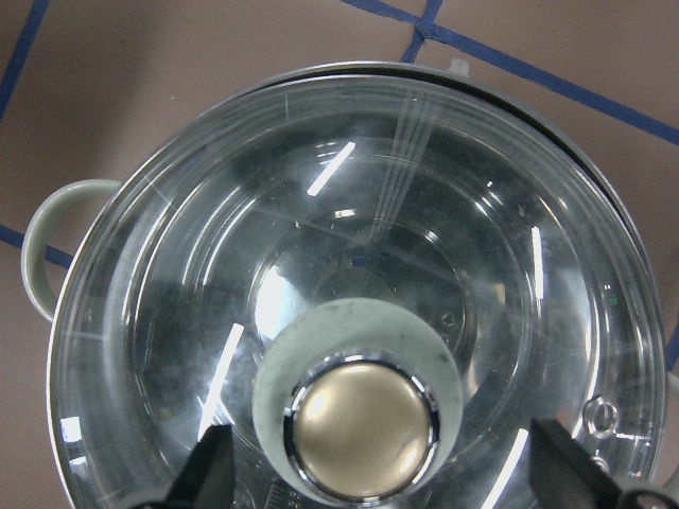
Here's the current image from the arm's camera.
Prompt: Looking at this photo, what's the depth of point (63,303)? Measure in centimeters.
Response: around 19.0 cm

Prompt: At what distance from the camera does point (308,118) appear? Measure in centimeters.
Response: around 20.0 cm

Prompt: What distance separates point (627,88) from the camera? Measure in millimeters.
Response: around 324 mm

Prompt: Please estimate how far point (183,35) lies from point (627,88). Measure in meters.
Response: around 0.297 m

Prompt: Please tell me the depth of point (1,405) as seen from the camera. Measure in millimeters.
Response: around 340 mm

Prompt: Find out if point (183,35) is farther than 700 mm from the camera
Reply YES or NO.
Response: NO

